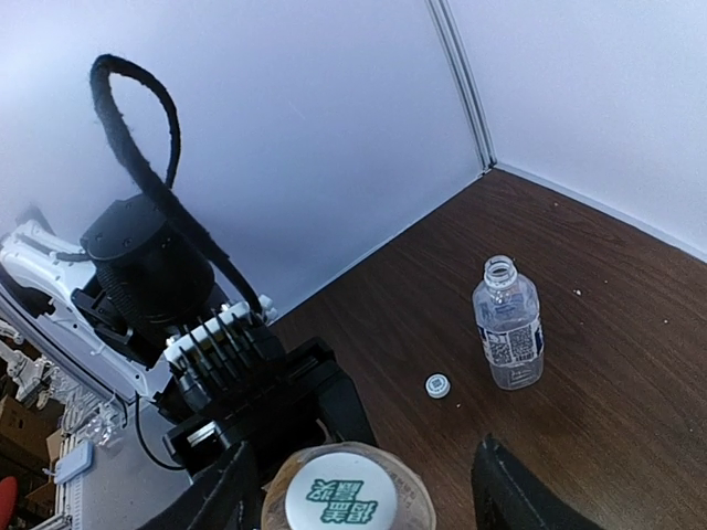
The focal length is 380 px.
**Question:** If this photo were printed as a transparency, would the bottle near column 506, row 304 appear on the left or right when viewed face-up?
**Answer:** Right.

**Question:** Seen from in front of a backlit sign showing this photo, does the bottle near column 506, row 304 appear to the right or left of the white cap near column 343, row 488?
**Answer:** Right.

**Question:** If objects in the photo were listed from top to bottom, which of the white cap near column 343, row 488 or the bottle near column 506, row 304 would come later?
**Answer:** The white cap.

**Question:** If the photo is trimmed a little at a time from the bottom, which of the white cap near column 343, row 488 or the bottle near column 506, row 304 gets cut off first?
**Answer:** The white cap.

